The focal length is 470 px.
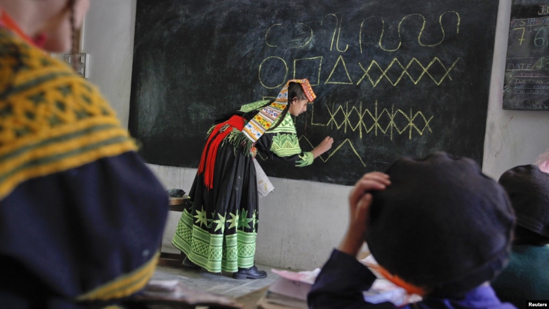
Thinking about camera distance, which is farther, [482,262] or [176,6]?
[176,6]

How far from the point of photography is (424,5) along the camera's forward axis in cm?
360

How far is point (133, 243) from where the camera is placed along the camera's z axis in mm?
672

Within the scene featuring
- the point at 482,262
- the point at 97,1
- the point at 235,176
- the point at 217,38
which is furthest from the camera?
the point at 97,1

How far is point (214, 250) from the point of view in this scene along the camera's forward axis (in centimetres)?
369

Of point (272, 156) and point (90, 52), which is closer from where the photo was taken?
point (272, 156)

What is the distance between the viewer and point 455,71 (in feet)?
11.5

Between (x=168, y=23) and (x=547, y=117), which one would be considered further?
(x=168, y=23)

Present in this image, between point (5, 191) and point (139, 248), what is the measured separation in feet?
0.64

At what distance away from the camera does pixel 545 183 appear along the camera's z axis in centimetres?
144

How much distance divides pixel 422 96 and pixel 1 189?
11.2 ft

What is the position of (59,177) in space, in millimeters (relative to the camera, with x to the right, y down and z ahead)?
(-280, 30, 611)

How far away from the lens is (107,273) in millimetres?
661

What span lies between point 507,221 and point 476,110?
282 cm

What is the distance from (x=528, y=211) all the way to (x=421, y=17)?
2.56 meters

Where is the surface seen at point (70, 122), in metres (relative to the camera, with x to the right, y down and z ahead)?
(-0.27, -0.04, 0.62)

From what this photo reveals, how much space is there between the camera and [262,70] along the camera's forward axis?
4344mm

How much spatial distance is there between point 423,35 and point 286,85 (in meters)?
1.12

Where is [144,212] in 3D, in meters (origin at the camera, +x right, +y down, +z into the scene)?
(-0.19, 0.08, 0.68)

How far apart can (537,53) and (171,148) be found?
3387mm

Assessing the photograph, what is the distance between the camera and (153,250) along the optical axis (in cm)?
71

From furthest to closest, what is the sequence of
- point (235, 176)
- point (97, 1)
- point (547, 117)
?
1. point (97, 1)
2. point (235, 176)
3. point (547, 117)

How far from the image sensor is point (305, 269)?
13.6 ft
